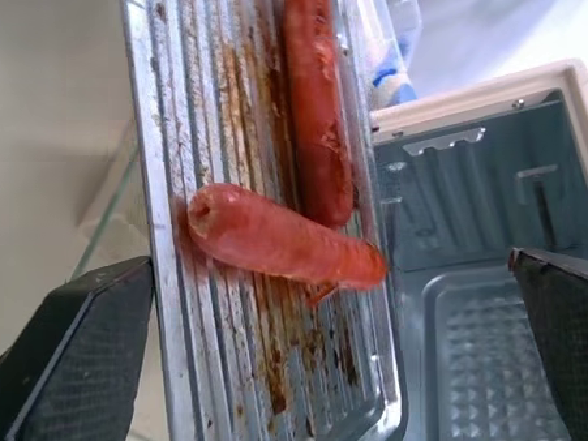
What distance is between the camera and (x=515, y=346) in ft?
1.324

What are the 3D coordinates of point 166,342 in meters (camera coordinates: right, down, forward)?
(-0.025, 0.024, 0.100)

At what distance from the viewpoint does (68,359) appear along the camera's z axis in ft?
0.212

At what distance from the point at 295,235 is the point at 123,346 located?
0.182 feet

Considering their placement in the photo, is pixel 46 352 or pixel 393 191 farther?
pixel 393 191

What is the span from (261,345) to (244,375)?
13 mm

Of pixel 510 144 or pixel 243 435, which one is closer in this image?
pixel 243 435

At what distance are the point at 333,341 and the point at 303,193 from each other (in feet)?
0.180

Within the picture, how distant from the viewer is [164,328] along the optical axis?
0.330 feet

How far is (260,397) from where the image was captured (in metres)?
0.133

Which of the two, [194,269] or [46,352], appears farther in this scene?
[194,269]

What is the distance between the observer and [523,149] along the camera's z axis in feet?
1.167

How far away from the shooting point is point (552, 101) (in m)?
0.318

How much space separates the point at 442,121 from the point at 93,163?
0.242 metres

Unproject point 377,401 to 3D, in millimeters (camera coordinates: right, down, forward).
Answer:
(35, 76, 213)

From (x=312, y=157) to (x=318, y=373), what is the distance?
72mm

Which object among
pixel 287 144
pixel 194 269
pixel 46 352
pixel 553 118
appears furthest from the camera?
pixel 553 118

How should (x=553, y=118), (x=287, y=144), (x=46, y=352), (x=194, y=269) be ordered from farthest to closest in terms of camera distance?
1. (x=553, y=118)
2. (x=287, y=144)
3. (x=194, y=269)
4. (x=46, y=352)

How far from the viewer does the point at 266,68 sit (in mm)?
173

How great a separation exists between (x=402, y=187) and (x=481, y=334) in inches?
5.52

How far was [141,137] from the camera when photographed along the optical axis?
107 mm

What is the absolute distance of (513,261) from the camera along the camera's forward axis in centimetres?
10.9

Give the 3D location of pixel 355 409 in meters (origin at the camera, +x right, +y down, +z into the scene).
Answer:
(0.023, 0.071, 0.192)
